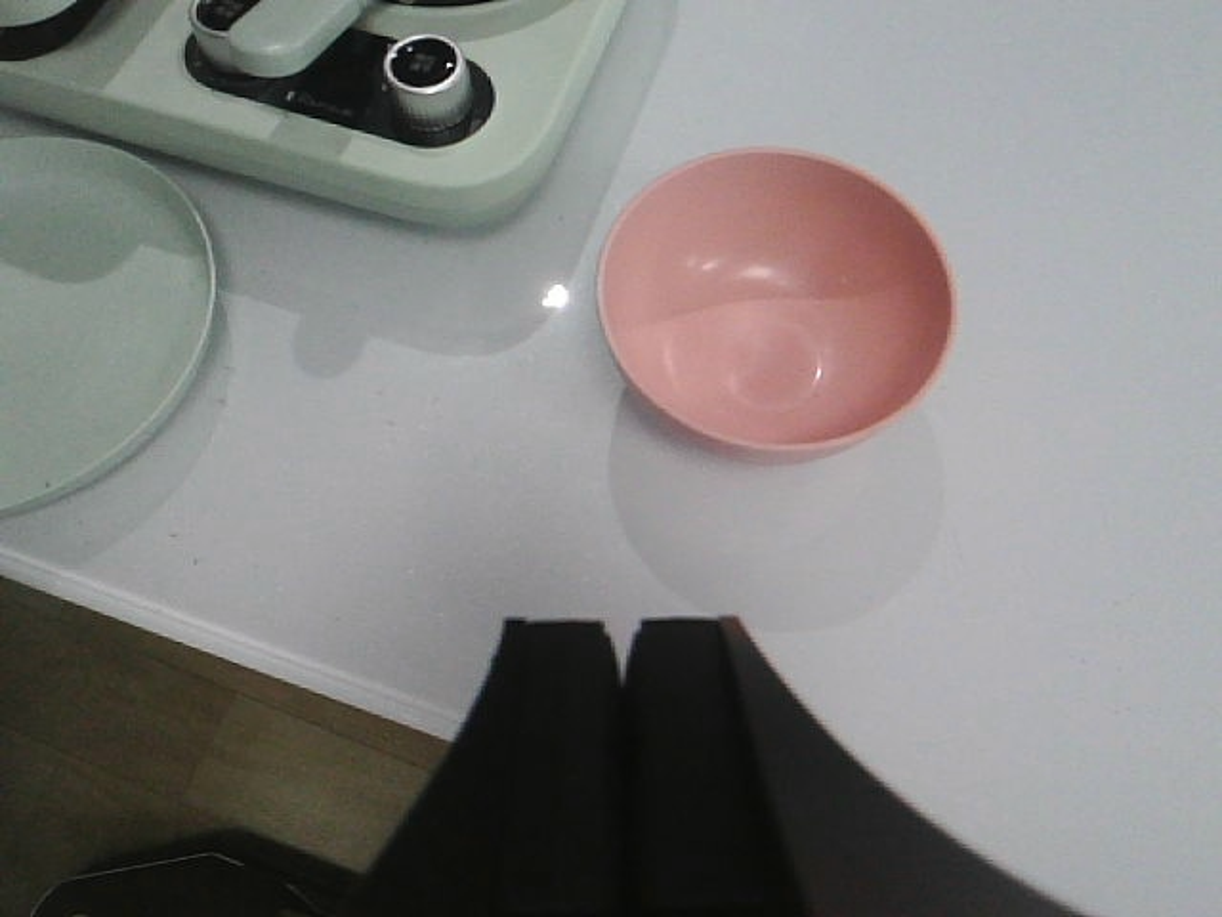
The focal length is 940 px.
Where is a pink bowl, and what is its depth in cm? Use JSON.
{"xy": [778, 298], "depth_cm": 40.2}
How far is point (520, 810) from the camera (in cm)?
7.8
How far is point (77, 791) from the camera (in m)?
1.071
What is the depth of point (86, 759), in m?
1.084
